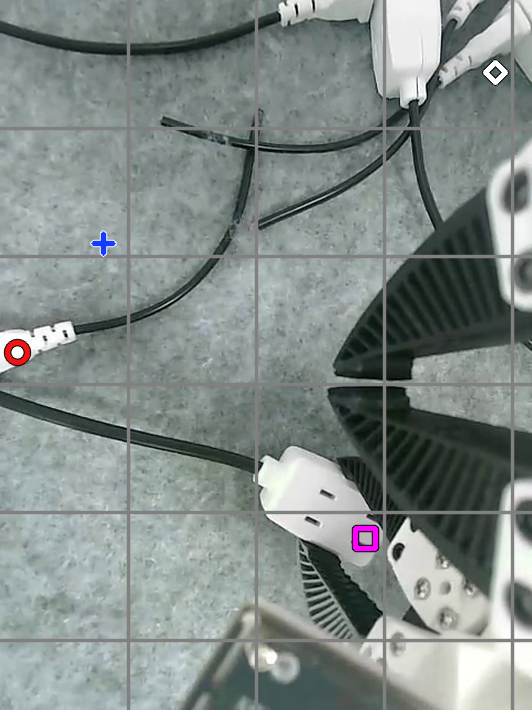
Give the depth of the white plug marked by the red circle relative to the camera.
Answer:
19.3 centimetres
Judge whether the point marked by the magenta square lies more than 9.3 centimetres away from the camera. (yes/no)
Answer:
yes
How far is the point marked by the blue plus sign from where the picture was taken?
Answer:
20.7 centimetres
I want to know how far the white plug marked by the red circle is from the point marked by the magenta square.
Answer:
15.3 centimetres
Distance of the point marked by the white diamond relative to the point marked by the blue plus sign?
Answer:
19.5 centimetres
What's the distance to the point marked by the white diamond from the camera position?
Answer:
23.3 centimetres
